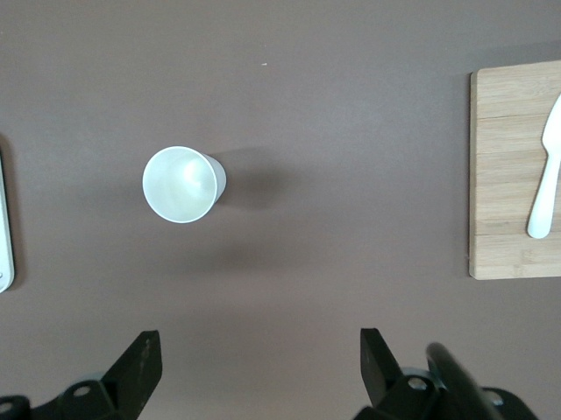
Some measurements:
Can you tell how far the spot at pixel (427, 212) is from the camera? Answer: 40.0 cm.
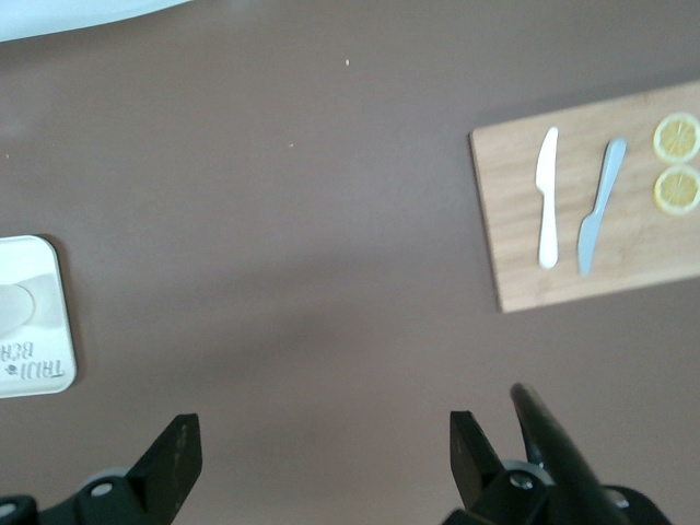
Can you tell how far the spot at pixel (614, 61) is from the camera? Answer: 52.9 cm.
